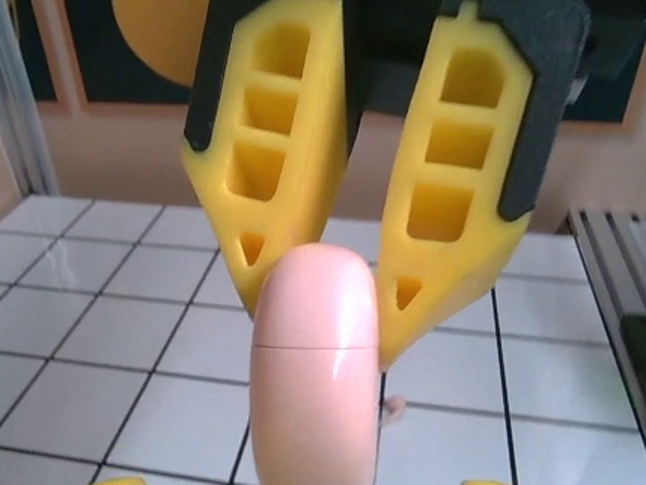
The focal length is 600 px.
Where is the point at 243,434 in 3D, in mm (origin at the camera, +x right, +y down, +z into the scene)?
(-62, 150, 451)

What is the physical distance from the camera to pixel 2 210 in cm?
79.5

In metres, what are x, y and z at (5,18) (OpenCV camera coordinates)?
(-0.394, -0.277, 0.738)

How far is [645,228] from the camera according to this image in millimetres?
716

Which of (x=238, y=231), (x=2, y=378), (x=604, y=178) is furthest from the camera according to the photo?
(x=604, y=178)

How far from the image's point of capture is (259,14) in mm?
119

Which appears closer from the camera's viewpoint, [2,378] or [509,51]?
[509,51]

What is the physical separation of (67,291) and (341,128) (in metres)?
0.543

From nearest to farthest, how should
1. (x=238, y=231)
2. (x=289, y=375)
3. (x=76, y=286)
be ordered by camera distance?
(x=289, y=375)
(x=238, y=231)
(x=76, y=286)

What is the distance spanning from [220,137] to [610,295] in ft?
1.914

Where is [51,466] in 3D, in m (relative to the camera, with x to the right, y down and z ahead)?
(-0.203, 0.167, 0.423)

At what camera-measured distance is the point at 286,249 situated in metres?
0.115

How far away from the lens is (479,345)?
0.542 m

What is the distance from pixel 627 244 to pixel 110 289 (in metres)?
0.571

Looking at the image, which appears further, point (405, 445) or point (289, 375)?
point (405, 445)

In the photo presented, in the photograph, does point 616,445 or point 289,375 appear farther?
point 616,445

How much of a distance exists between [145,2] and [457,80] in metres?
0.689

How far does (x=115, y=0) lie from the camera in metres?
0.717

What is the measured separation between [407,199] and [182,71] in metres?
0.697

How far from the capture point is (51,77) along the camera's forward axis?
0.779 metres

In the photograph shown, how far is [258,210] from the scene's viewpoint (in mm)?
114

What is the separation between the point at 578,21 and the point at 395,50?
0.056 m

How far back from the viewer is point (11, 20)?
0.744 m
